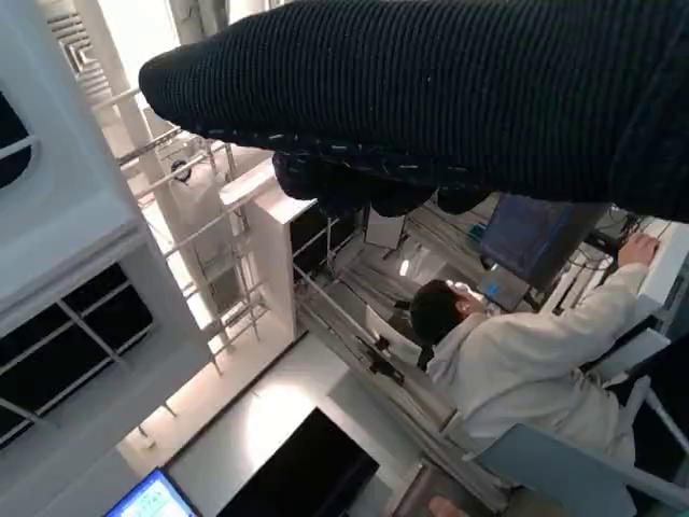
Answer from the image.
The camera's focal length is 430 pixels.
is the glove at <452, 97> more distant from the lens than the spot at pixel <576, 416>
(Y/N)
N
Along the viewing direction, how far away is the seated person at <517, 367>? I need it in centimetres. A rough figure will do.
103 cm
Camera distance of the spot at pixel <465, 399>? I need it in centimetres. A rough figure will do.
111 cm
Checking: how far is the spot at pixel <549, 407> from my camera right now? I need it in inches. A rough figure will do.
41 in
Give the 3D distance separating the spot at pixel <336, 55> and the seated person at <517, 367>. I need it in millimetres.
1095 mm
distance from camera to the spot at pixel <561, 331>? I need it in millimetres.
969 mm
